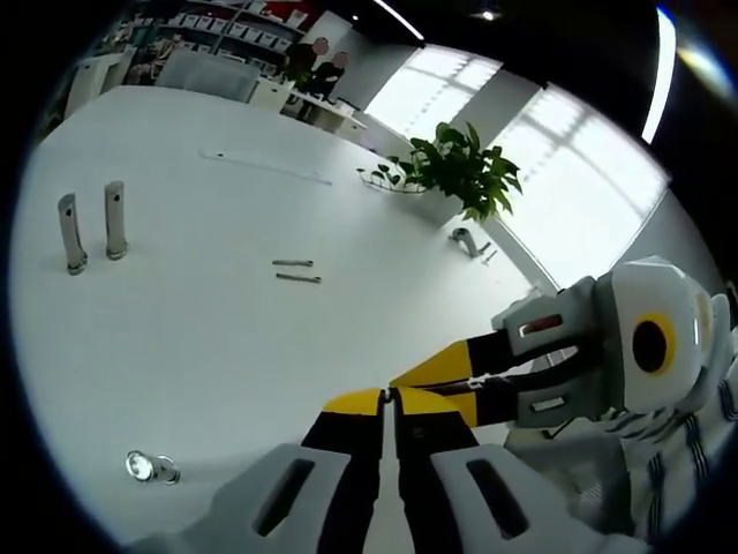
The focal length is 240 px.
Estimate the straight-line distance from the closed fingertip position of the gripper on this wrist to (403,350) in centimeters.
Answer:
16.3

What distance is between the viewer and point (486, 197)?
0.76m

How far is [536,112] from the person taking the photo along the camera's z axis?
1770mm

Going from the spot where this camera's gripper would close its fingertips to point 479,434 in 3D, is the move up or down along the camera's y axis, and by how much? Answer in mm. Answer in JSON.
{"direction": "down", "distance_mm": 130}

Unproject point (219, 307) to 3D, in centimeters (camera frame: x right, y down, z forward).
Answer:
(-13.6, 2.1, 16.7)

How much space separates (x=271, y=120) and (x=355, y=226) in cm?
57.8

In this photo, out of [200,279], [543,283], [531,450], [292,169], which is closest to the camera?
[200,279]

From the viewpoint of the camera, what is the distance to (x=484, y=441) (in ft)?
0.79

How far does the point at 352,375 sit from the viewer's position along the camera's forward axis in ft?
0.69

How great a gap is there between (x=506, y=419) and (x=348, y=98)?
4.94m

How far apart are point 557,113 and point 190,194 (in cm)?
298.9

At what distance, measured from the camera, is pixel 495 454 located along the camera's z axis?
0.171ft

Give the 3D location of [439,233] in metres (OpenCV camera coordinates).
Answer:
(0.175, -0.156, 0.763)

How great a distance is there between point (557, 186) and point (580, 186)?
0.825ft

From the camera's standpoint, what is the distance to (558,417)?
0.09m

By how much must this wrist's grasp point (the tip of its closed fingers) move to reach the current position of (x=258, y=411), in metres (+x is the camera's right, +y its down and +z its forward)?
(-0.091, 0.030, 0.020)

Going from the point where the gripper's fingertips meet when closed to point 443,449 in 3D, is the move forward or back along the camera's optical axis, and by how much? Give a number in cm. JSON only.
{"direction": "back", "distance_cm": 5.5}

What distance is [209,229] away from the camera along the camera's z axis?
0.684 feet

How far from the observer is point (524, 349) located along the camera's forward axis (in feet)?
0.35

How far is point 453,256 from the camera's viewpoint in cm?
68.6

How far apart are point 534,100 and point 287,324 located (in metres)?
3.08

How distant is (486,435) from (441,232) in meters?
0.66

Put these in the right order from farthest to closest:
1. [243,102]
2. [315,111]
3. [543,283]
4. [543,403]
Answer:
[315,111]
[543,283]
[243,102]
[543,403]

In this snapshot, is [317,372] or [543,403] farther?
[317,372]

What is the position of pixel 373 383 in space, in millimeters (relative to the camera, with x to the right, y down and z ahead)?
(-12, 95, 216)

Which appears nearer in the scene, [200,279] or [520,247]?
[200,279]

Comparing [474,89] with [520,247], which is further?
[474,89]
